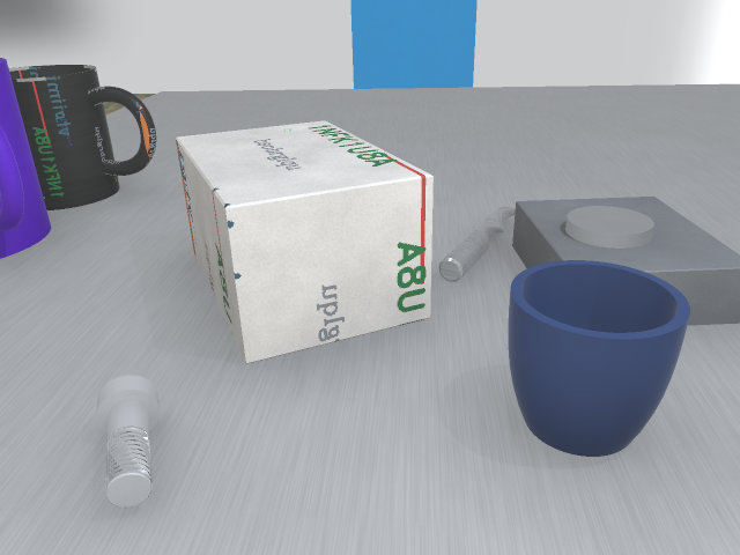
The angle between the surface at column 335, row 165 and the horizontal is 0°.
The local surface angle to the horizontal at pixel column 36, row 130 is 90°.
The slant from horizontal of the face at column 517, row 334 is 88°.
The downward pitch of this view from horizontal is 26°.
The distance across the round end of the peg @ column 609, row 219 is 0.036 meters.
